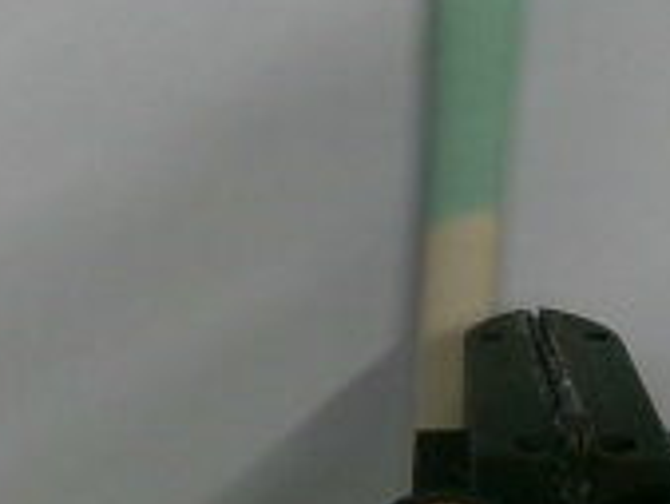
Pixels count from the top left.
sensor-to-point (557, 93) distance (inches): 5.0
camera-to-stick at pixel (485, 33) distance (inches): 5.1
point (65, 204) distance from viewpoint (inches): 5.3
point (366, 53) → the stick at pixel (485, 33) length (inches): 0.7
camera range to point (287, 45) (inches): 5.4
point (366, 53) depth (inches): 5.3
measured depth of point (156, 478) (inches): 4.8
